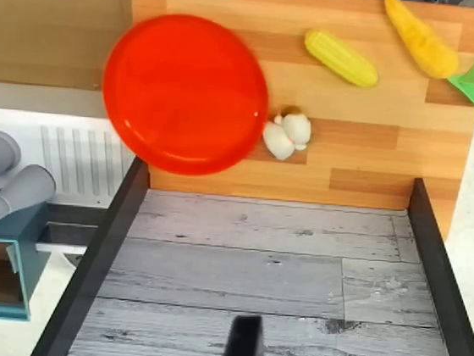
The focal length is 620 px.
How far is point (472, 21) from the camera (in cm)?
67.1
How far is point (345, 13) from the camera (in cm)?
66.5
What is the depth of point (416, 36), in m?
0.658
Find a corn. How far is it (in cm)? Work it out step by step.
Location: (327, 48)
Opposite edges: (305, 33), (376, 83)
Apparent span = √((376 - 305)² + (83 - 33)²) = 87 px
Actual span ≈ 9.2 cm
Depth = focal length × actual span / apparent span = 620 × 9.2 / 87 = 65.6 cm
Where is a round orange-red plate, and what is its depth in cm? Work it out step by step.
Location: (184, 80)
Opposite edges: (103, 95), (267, 95)
Apparent span = 267 - 103 = 164 px
Actual span ≈ 17.9 cm
Depth = focal length × actual span / apparent span = 620 × 17.9 / 164 = 67.7 cm
